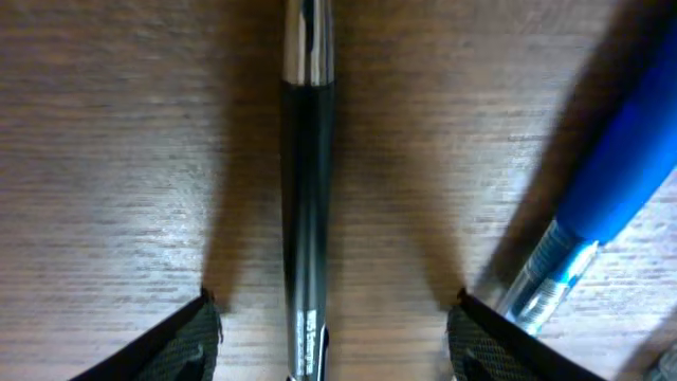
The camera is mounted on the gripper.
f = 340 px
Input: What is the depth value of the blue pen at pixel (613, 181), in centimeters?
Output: Approximately 6.3 centimeters.
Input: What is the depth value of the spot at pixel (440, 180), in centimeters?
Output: Approximately 7.4 centimeters.
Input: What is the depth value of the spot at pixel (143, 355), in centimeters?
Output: Approximately 6.2 centimeters.
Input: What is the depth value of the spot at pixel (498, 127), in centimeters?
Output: Approximately 6.7 centimeters.
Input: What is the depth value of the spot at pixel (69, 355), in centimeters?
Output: Approximately 11.3 centimeters.
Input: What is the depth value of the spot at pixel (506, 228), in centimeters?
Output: Approximately 8.1 centimeters.
